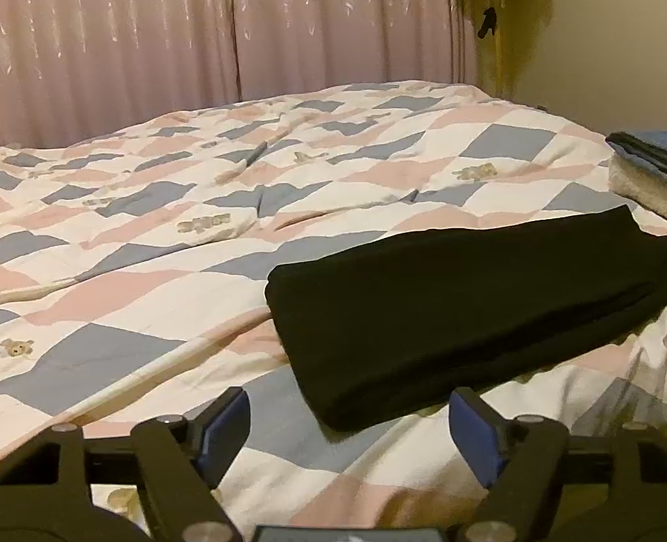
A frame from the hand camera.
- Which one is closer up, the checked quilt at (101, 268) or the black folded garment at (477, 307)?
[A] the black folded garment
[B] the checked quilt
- [A] the black folded garment
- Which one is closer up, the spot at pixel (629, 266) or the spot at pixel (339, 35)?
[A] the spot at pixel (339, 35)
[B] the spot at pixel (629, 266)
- [B] the spot at pixel (629, 266)
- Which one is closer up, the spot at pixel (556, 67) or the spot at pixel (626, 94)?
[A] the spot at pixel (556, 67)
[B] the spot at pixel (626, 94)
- [B] the spot at pixel (626, 94)
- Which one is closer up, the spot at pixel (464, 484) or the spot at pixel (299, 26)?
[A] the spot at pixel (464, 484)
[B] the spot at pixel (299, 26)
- [A] the spot at pixel (464, 484)
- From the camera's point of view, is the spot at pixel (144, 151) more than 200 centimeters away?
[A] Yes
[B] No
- [B] No
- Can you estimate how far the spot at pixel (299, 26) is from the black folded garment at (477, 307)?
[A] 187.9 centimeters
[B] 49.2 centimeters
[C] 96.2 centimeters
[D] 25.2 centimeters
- [A] 187.9 centimeters
